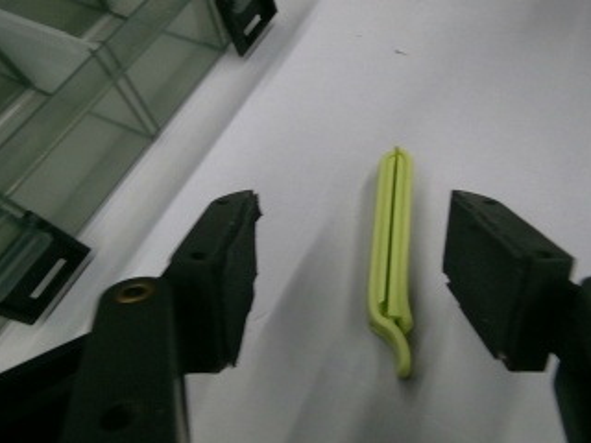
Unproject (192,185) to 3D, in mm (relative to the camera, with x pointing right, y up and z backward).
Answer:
(-35, 13, -142)

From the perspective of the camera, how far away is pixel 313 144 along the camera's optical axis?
0.14 metres

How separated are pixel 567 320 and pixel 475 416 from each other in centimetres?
4.6

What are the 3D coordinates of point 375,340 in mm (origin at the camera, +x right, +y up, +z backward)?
(23, -34, -113)

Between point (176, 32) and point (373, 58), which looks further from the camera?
point (373, 58)

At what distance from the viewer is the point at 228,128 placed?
0.15 meters

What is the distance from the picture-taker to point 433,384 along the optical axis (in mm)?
106

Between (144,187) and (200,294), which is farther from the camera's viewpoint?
(144,187)

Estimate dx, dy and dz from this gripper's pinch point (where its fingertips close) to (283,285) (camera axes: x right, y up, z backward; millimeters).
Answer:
(-22, -12, -11)

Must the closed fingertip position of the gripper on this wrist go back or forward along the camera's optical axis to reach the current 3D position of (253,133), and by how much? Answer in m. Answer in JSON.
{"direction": "forward", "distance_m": 0.037}

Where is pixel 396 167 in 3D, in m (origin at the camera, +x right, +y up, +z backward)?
(0.032, 0.017, -0.124)

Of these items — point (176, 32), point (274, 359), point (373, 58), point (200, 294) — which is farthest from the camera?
point (373, 58)

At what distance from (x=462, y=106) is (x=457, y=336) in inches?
3.34

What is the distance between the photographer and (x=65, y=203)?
0.13 metres

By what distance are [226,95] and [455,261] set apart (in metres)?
0.11

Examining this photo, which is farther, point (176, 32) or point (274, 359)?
point (176, 32)

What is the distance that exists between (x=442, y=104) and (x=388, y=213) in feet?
0.18

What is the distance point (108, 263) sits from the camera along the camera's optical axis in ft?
0.44

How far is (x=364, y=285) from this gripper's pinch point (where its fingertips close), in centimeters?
1.4

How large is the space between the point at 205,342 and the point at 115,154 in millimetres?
87

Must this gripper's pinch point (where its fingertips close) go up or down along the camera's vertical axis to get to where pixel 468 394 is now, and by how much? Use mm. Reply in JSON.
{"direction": "down", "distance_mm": 39}

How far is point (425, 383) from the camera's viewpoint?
0.11 m

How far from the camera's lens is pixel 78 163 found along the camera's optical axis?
125 mm

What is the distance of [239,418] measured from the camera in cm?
10.9

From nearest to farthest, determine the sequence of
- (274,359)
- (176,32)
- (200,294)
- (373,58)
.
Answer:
1. (200,294)
2. (274,359)
3. (176,32)
4. (373,58)

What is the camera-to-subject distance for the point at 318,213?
5.21 inches

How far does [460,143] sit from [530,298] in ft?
0.27
